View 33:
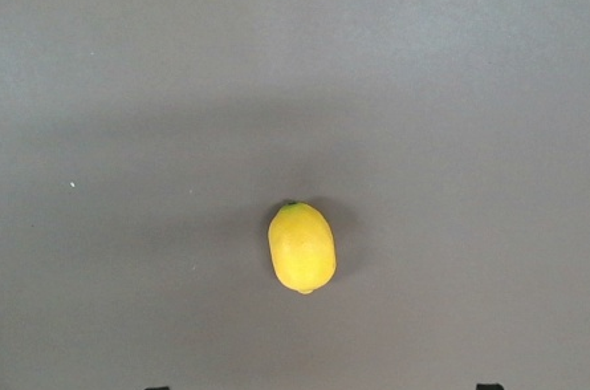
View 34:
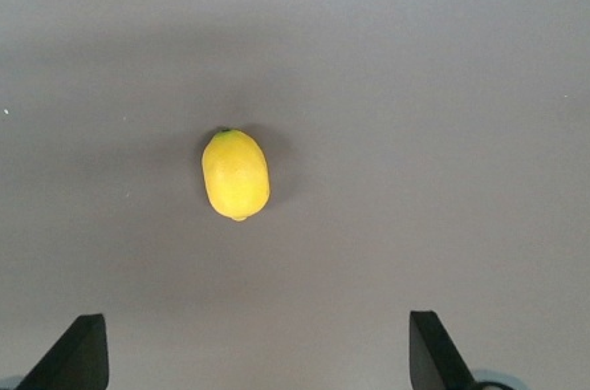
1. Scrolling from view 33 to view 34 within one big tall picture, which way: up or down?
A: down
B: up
A
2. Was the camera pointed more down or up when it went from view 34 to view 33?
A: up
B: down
A
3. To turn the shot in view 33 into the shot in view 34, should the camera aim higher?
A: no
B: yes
A
